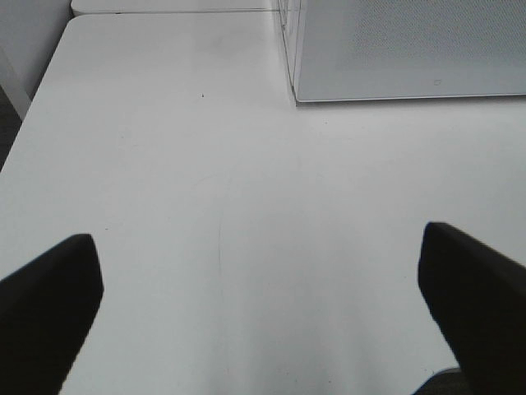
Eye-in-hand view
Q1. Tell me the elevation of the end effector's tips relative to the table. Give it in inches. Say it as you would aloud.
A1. Nine inches.

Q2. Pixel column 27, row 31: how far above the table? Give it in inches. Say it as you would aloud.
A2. Two inches.

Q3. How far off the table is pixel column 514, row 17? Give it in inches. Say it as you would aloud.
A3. Five inches.

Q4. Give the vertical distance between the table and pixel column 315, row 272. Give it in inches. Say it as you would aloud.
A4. Zero inches.

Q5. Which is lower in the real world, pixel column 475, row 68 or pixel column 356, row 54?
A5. Pixel column 475, row 68.

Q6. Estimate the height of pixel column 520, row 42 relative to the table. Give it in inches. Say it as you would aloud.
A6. Four inches.

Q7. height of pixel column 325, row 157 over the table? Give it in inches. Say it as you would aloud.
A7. Zero inches.

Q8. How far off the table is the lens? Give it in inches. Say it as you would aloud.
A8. Fourteen inches.

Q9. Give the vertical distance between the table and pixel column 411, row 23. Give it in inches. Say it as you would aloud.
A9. Five inches.

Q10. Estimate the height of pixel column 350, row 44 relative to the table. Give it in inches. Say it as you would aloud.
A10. Four inches.

